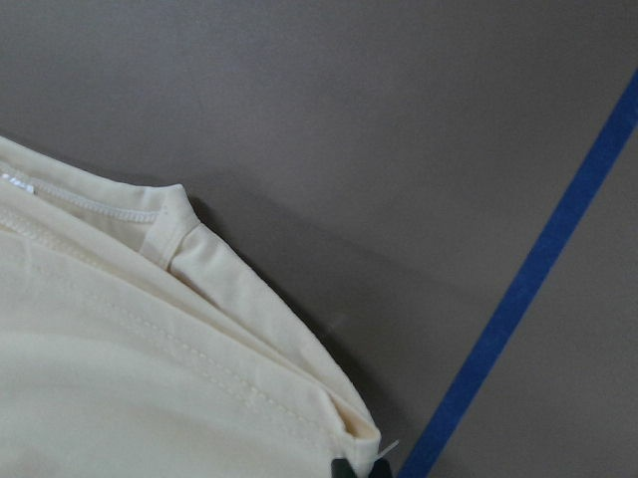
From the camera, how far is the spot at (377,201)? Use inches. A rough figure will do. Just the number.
8

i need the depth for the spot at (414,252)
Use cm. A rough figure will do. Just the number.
19

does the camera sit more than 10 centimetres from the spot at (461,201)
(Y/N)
Y.

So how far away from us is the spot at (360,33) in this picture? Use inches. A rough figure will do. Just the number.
7

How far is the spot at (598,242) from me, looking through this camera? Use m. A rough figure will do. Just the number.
0.18

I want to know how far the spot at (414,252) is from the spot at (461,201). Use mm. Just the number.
28

